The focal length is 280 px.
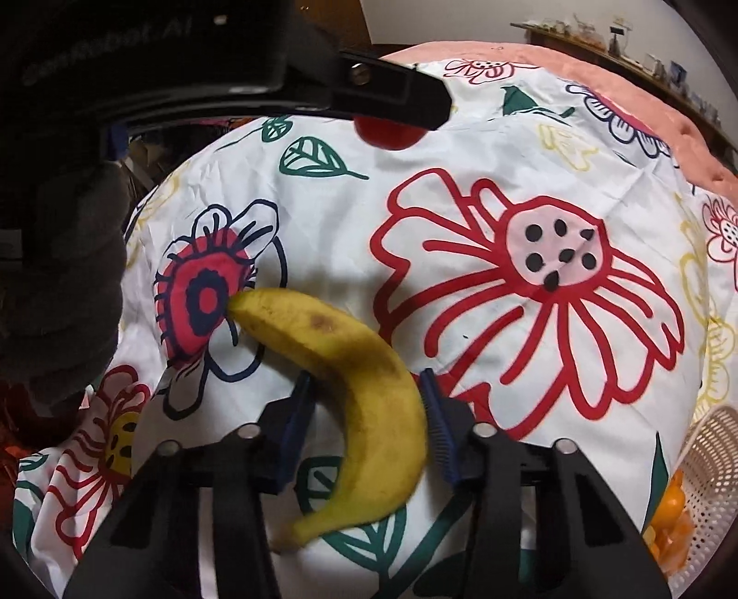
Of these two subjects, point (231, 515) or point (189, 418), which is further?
point (189, 418)

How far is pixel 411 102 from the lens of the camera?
0.066m

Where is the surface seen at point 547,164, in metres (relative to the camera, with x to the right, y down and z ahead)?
(0.138, -0.107, 0.165)

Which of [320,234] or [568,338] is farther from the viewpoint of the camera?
[320,234]

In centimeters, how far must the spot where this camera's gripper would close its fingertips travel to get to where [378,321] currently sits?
3.0

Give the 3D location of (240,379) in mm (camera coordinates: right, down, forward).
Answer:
(-64, 38, 131)

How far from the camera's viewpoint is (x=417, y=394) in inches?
4.18

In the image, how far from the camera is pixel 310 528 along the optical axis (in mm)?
87

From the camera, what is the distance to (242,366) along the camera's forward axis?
0.134m

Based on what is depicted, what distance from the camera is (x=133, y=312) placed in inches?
8.72

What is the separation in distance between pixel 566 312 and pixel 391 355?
0.098m

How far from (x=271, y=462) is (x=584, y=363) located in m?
0.138

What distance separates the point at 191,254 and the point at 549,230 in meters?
0.240

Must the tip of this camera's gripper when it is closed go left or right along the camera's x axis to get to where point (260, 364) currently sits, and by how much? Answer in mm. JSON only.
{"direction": "left", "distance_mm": 55}

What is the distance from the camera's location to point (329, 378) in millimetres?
112

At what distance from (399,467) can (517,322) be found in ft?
0.295

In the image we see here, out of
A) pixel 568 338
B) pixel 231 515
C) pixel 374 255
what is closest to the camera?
pixel 231 515

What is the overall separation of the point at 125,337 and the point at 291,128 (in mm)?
267

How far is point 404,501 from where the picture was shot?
92 mm

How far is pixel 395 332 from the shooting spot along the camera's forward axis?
137 millimetres

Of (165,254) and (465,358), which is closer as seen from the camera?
(465,358)

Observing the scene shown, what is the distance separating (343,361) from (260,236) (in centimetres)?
10.6

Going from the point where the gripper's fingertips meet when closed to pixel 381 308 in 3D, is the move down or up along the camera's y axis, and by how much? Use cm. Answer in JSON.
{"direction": "up", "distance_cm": 3.4}

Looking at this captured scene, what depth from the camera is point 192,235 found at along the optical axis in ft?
0.592

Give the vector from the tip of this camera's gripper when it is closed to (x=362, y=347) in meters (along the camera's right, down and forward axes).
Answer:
(-0.003, -0.019, -0.017)

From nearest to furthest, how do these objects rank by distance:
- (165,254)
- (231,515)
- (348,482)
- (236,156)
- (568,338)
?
(231,515), (348,482), (568,338), (165,254), (236,156)

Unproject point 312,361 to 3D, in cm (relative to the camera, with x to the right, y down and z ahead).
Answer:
(-2.2, 2.4, 11.3)
